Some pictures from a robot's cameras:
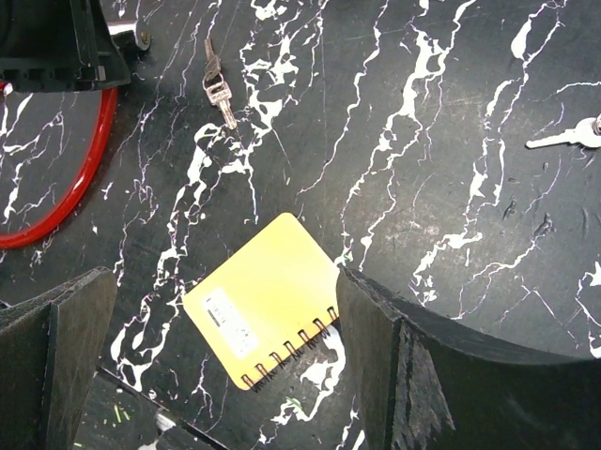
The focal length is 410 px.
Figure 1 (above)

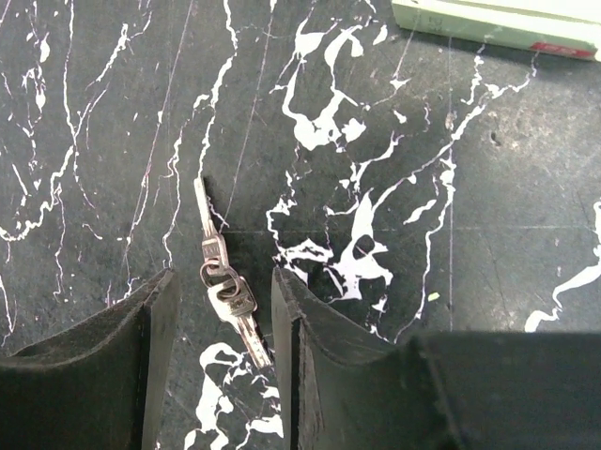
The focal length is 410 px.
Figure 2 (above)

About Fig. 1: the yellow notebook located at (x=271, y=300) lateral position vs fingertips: 2.8 cm right
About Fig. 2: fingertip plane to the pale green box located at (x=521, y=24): 1.1 cm
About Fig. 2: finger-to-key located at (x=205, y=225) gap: 2.7 cm
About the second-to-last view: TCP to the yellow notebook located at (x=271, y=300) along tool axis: 6.1 cm
